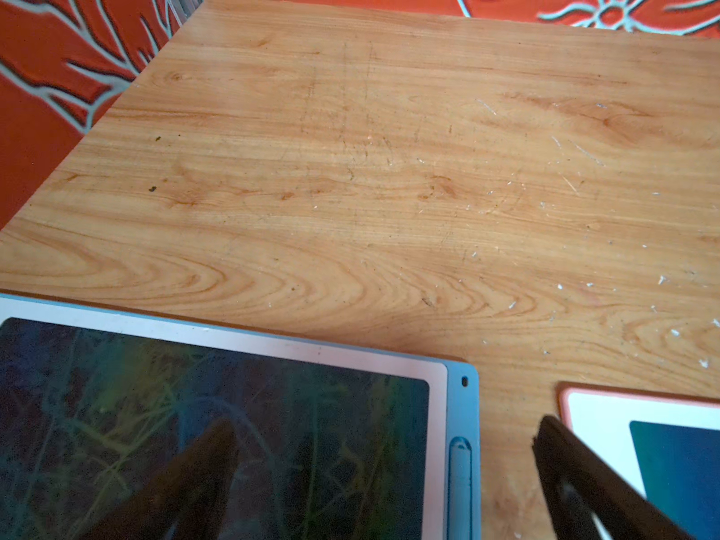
<question>Say which is nearer to the lens: the slim pale-blue stylus seen at 460,478 or the spot at pixel 348,335. Format: JSON</question>
<answer>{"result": "slim pale-blue stylus seen at 460,478"}</answer>
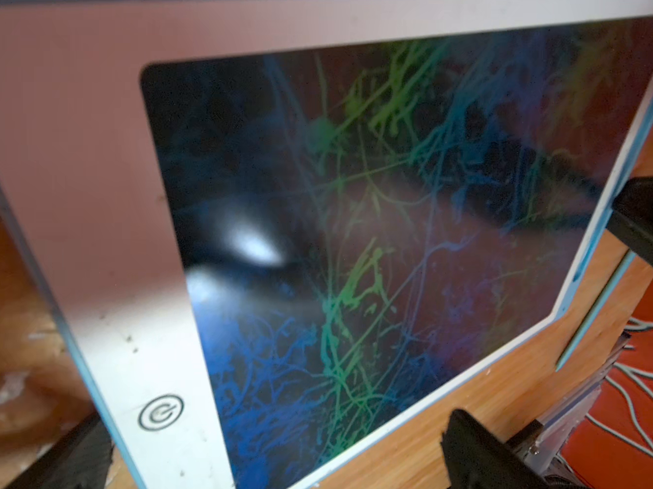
<question>Say which is nearer to the lens: the spot at pixel 456,415 or the spot at pixel 183,76. Format: JSON</question>
<answer>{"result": "spot at pixel 183,76"}</answer>
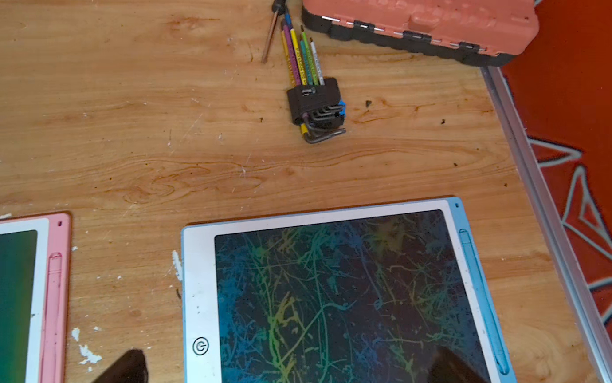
<question>Say which is nearer to the lens: the blue stylus seen at 481,291 or the metal rail seen at 554,234. Format: JSON</question>
<answer>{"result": "blue stylus"}</answer>
